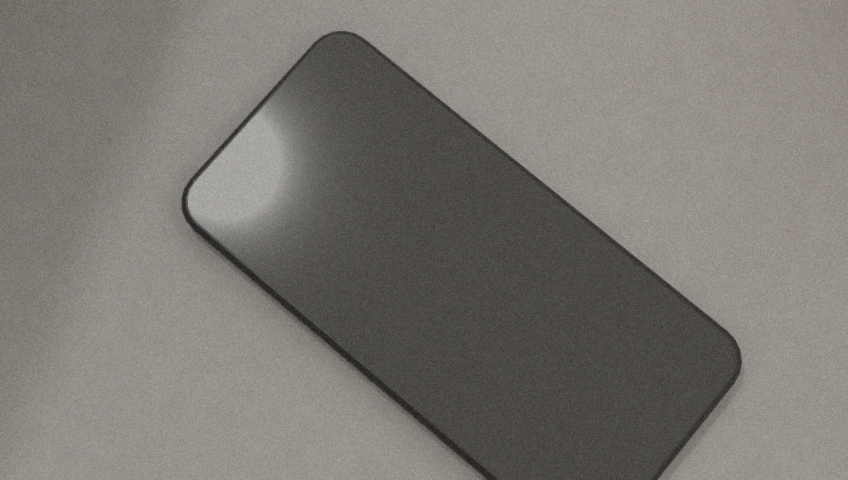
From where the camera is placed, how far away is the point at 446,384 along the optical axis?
0.36m

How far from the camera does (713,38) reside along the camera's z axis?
387mm

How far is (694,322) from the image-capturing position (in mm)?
362

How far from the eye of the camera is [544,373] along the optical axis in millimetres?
359

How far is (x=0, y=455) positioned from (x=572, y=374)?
15.2 centimetres

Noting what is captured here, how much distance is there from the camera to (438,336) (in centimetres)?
36.1

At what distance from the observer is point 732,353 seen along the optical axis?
14.17 inches

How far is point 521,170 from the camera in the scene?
37.1 cm

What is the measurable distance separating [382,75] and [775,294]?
4.81 inches

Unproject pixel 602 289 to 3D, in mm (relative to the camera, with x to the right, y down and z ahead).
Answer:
(47, 13, 364)

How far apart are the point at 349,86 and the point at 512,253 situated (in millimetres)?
64

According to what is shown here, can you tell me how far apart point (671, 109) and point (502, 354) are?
3.35 inches

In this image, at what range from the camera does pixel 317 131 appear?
0.37 m

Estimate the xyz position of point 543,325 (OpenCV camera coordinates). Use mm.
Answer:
(31, 23, 362)

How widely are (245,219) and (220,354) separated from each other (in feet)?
0.12

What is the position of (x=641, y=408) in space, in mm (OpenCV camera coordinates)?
(57, 44, 357)

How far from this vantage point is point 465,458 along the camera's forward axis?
14.01 inches

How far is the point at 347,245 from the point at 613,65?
0.09 metres
